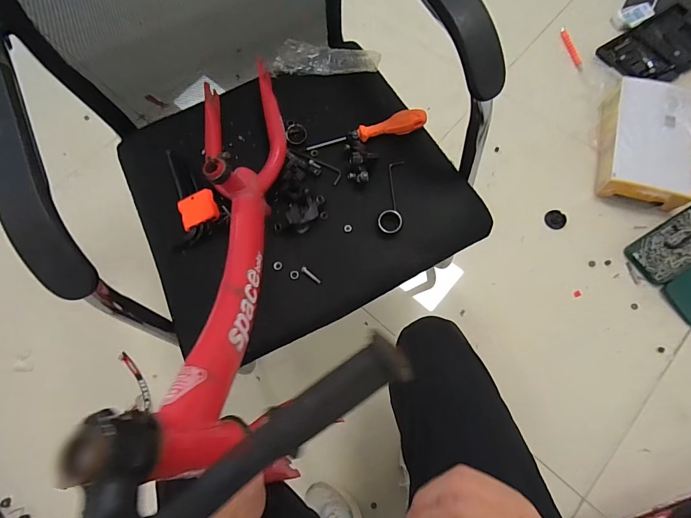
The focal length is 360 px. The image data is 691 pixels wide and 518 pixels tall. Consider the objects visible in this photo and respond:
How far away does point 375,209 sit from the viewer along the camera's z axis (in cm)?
53.5

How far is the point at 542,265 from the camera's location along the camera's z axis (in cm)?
97.8

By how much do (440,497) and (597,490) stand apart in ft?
2.766

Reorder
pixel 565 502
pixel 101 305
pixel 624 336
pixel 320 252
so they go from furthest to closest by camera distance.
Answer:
pixel 624 336 → pixel 565 502 → pixel 320 252 → pixel 101 305

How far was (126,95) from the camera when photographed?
3.625 ft

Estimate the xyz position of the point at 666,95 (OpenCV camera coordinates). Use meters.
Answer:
(0.855, -0.436, 0.965)

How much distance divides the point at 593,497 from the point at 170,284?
97.4cm

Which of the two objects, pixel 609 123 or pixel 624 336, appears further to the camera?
pixel 609 123

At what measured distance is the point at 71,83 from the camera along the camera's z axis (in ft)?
1.757

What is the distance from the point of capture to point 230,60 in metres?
1.249

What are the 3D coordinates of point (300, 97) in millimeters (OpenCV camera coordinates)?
(-74, -267, 598)

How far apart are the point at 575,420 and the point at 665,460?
0.189 metres

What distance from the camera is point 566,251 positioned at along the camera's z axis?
97.1 centimetres

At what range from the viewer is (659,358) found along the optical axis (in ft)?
2.867

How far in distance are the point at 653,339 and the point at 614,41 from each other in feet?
2.968

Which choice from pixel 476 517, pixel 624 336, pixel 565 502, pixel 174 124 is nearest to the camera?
pixel 476 517

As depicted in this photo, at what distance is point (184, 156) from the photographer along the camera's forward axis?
1.908ft

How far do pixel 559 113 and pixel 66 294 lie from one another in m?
1.232

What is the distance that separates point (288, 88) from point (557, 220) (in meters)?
0.798

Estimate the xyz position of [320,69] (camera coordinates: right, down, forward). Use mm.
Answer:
(-42, -318, 609)

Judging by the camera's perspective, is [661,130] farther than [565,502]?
Yes

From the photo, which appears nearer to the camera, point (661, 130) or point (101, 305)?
point (101, 305)

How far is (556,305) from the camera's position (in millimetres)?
949
